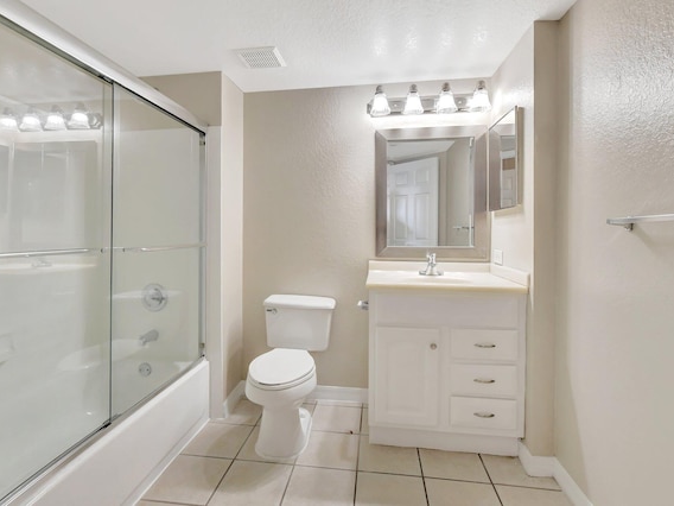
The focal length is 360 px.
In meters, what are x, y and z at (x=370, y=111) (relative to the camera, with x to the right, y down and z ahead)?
(0.21, -0.89, 2.26)

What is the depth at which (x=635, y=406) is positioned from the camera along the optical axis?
1206mm

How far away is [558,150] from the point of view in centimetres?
168

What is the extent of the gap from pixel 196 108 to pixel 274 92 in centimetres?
56

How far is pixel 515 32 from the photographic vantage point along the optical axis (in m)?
1.77

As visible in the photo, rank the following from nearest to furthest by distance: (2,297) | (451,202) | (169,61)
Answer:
1. (2,297)
2. (169,61)
3. (451,202)

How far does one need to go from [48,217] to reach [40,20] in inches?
27.6

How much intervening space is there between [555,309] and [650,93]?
941 millimetres

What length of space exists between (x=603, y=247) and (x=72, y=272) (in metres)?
2.16

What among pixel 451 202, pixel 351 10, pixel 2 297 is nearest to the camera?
pixel 2 297

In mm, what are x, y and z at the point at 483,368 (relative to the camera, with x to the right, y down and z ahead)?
(724, 574, 1814)

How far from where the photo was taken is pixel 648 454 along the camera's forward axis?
1147mm

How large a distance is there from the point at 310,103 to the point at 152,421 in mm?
2038

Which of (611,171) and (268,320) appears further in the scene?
(268,320)

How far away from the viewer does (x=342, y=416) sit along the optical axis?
7.31 feet

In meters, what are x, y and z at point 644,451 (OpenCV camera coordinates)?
(0.96, 0.62, 1.16)

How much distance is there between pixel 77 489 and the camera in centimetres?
118

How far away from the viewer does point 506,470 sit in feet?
5.70

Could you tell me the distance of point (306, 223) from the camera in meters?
2.42

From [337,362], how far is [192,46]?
81.3 inches

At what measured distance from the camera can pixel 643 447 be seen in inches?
45.9

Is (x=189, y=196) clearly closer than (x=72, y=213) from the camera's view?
No
